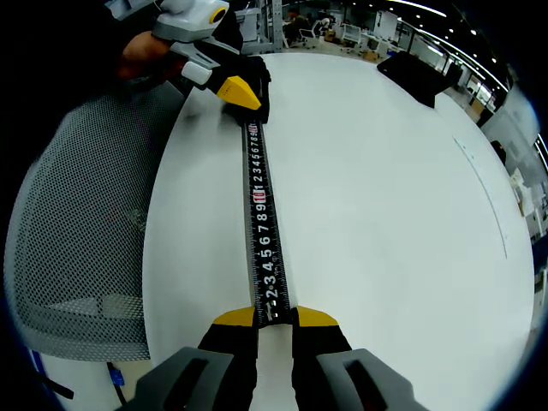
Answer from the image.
how about the blade near (261, 223), is it farther than 26 cm from the camera
Answer:
no
how far away is the blade near (261, 223) from pixel (318, 232)
Reply in plain English.
Answer:
Estimated: 4.7 cm.
Could you estimate how far pixel (405, 326) is from the camera? Reply in plain English.
Answer:
Pixel (405, 326) sits about 10.7 cm away.
Quick one: depth of pixel (208, 241)? Reply in plain English.
Answer:
It's roughly 14.6 cm from the lens.
How far away from the viewer does pixel (236, 238) sit? Reply in plain English.
Answer:
14.6 cm.
Please report the distance between the lens and pixel (208, 276). Reply in plain English.
Answer:
About 13.4 cm.
What's the depth to pixel (167, 340)? Reply in plain English.
Answer:
Its depth is about 10.9 cm.
